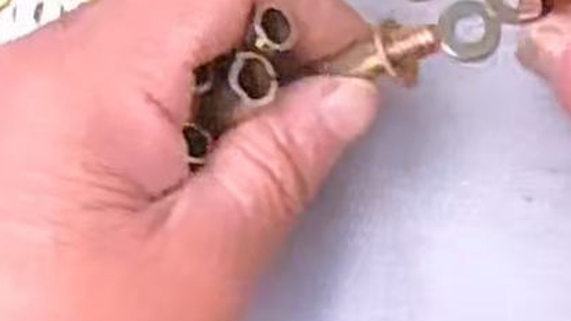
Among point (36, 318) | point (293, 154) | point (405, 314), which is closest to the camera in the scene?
point (36, 318)

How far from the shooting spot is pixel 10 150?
192mm

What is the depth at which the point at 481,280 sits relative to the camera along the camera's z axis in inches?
10.11

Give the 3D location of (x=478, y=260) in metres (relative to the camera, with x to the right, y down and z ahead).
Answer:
(0.047, 0.024, 0.257)

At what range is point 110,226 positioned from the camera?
0.620 feet

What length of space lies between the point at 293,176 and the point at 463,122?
0.070m

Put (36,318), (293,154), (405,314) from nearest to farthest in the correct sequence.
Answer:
(36,318)
(293,154)
(405,314)

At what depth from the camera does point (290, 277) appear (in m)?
0.253

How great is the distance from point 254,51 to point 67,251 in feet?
0.181

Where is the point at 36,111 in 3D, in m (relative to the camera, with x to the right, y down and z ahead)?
(-0.044, -0.009, 0.192)

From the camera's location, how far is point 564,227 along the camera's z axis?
0.849 feet

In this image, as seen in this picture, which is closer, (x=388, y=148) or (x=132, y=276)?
(x=132, y=276)

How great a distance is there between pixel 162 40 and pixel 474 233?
0.102 metres

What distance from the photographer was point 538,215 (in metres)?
0.260

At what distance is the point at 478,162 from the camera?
265 mm

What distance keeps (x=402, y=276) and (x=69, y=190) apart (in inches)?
3.83

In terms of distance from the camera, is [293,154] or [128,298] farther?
[293,154]

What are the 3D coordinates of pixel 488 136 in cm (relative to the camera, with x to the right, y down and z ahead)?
(5.2, -0.6, 26.7)

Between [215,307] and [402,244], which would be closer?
[215,307]

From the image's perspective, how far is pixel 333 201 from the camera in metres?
0.259

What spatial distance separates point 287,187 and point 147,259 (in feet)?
0.114

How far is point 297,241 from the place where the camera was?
25.5cm
